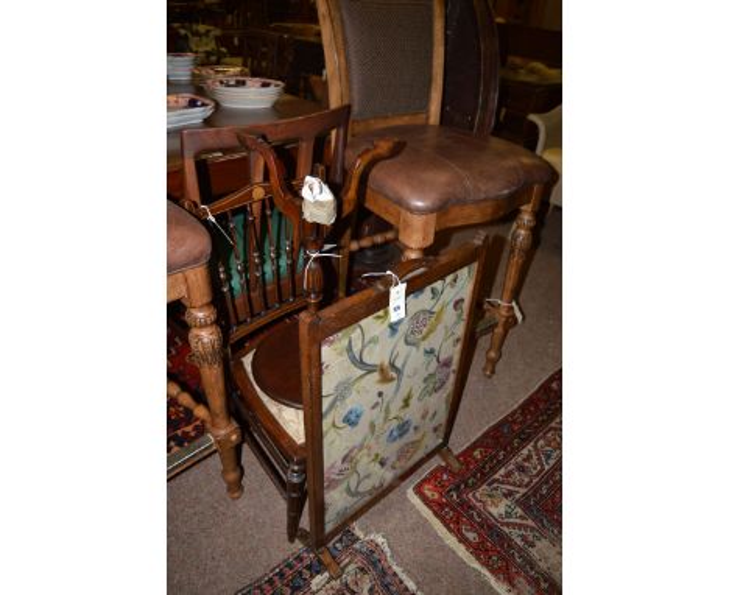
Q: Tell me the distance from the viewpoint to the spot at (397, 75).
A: Maybe 5.4 ft.
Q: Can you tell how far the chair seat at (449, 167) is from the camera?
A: The depth is 4.6 ft.
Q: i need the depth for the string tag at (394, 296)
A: Roughly 3.2 ft.
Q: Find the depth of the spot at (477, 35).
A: Depth: 5.4 ft.
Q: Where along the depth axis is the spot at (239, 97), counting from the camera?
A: Roughly 5.4 ft.
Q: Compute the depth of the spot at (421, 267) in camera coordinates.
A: The spot at (421, 267) sits about 3.4 ft away.
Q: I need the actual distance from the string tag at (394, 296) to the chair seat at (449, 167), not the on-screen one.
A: Roughly 1.9 ft in a straight line.
